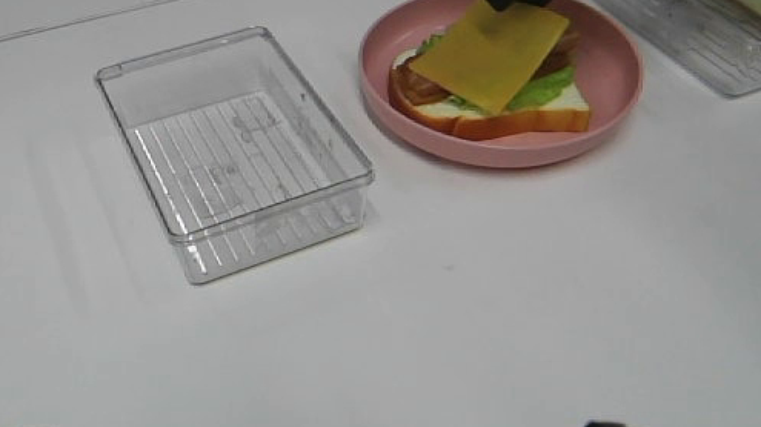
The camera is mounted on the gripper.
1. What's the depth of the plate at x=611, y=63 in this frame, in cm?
57.8 centimeters, roughly.
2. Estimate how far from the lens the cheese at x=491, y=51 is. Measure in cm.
About 53.9 centimeters from the camera.
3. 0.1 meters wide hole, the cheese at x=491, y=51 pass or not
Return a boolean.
true
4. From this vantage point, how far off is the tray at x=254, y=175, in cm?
Estimated at 53.7 centimeters.
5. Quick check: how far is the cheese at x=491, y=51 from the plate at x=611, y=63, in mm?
Estimated: 107 millimeters.
